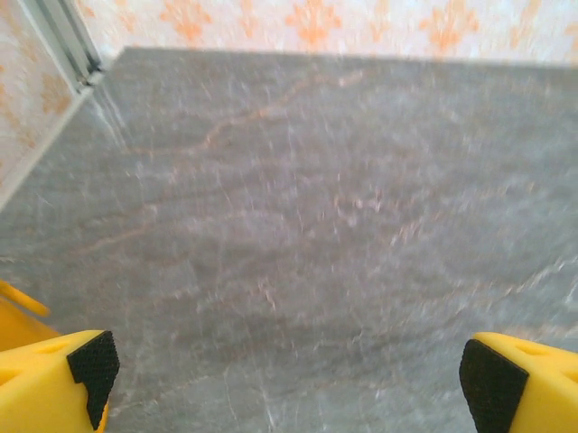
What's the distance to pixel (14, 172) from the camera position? Somewhere near 37.8 centimetres.
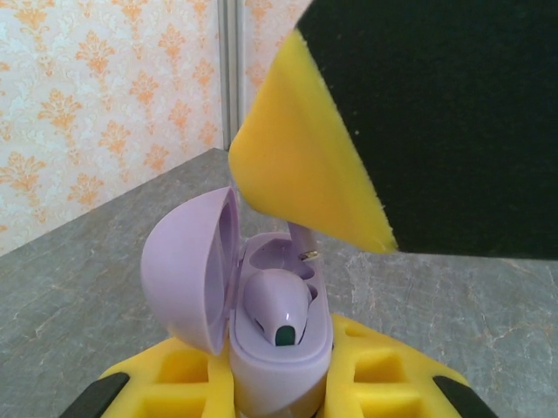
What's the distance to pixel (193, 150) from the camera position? Somewhere near 71.0 centimetres.
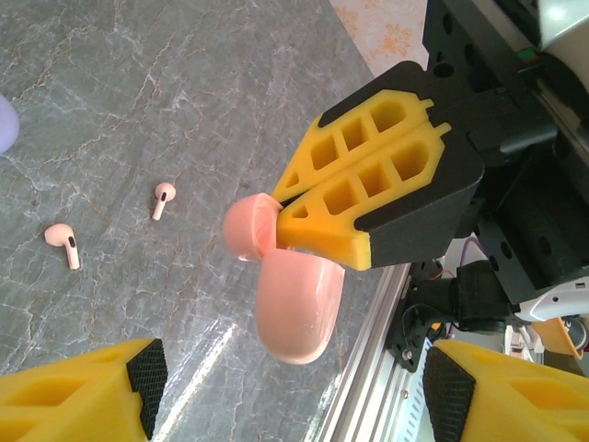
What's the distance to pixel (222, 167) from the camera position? Somewhere near 35.5 centimetres.
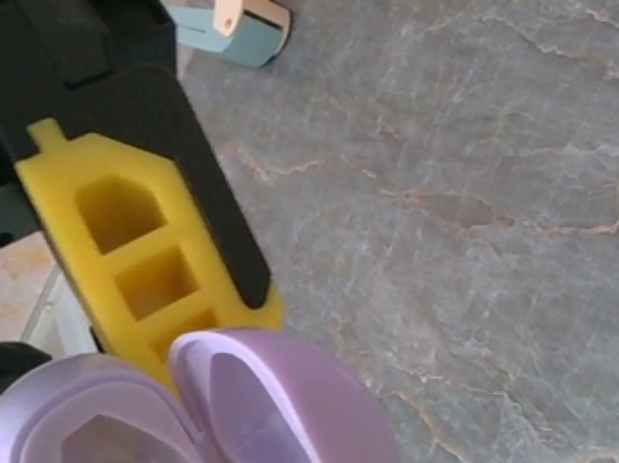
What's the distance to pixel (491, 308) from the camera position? Somewhere near 31.8 centimetres.
